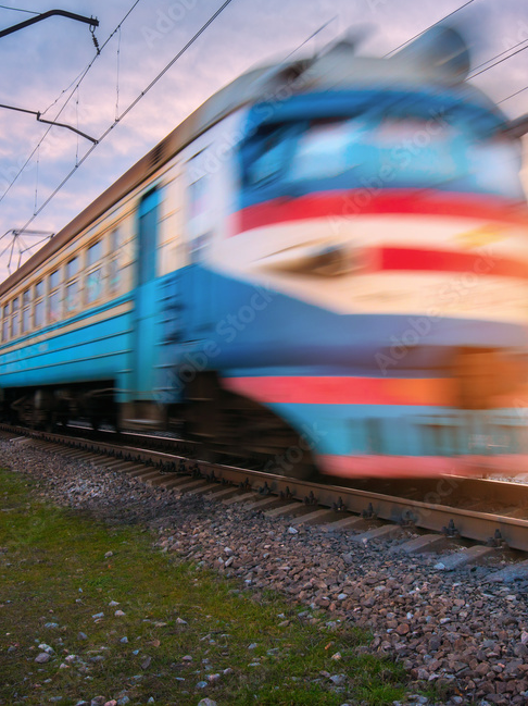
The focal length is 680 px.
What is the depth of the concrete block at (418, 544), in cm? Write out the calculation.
Edges: (390, 549), (446, 541)
Actual size: about 37.3 cm
Size in the image = sqrt((446 - 390)^2 + (549 - 541)^2) = 57 px
Depth = focal length * actual size / size in the image = 680 * 37.3 / 57 = 445.0 cm
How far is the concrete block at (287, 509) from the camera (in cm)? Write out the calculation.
Edges: (266, 516), (305, 504)
Actual size: about 34.4 cm
Size in the image = sqrt((305 - 266)^2 + (516 - 504)^2) = 41 px
Depth = focal length * actual size / size in the image = 680 * 34.4 / 41 = 570.5 cm
